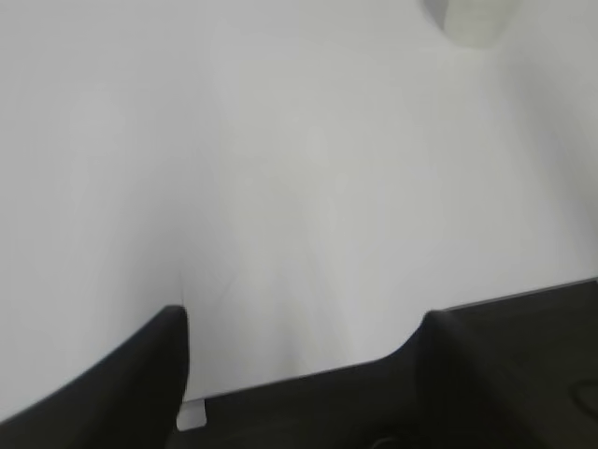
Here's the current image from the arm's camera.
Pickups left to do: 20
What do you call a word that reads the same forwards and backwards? A palindrome
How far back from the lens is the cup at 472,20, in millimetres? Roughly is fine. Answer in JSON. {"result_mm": 450}
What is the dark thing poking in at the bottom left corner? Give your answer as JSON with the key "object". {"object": "gripper finger"}
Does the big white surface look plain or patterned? Mostly plain
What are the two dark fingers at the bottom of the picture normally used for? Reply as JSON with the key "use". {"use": "gripping and holding objects"}
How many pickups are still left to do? 20 pickups
